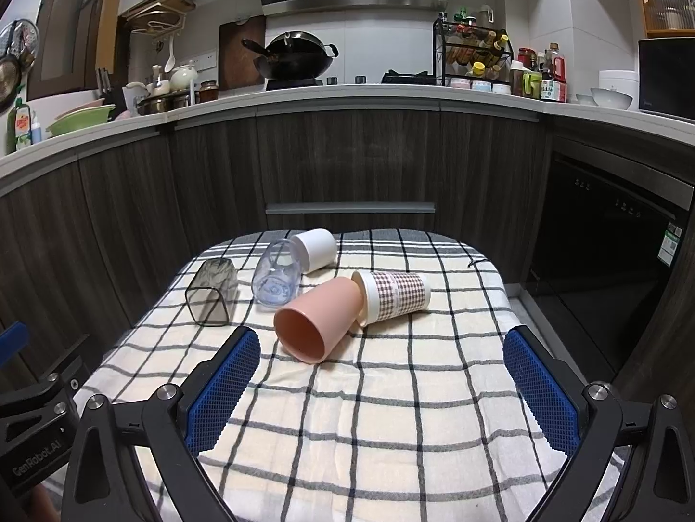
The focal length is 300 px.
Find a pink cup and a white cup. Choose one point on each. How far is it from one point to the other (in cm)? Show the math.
Pink cup: pixel (313, 322), depth ~ 29.0 cm
White cup: pixel (313, 248), depth ~ 47.4 cm
Offset across the image ~ 8.3 cm
Depth offset = 47.4 - 29.0 = 18.4 cm
Distance = sqrt(offset across the image**2 + depth offset**2) = sqrt(8.3**2 + 18.4**2) = 20.2 cm
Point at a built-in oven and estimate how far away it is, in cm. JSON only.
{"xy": [612, 227], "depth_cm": 59.4}
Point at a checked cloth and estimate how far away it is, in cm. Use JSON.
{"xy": [412, 434], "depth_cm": 23.7}
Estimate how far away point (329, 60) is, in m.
1.014
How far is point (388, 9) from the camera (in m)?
1.123
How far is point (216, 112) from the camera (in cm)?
82.1
